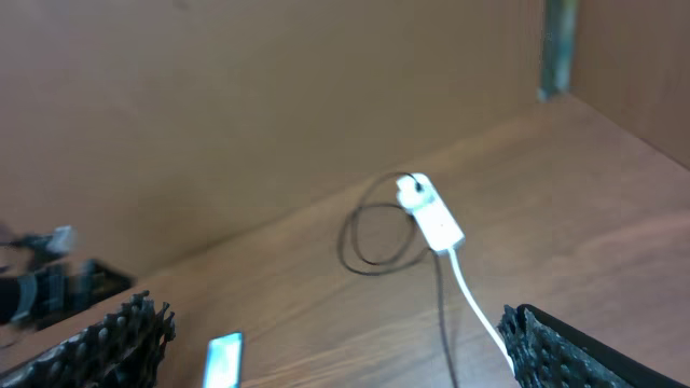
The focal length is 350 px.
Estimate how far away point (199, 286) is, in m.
0.859
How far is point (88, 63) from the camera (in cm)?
58.1
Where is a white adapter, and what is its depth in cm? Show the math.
Position in the image: (421, 201)
Endpoints: (416, 220), (443, 202)
Apparent size = √((443 − 416)² + (220 − 202)²) = 32 px
Physical size ≈ 6.7 cm
Distance from the camera = focal length × physical size ÷ apparent size = 350 × 6.7 ÷ 32 = 73.3 cm
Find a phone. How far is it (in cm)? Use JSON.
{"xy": [223, 357], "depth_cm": 69.7}
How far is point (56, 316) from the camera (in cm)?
45.8
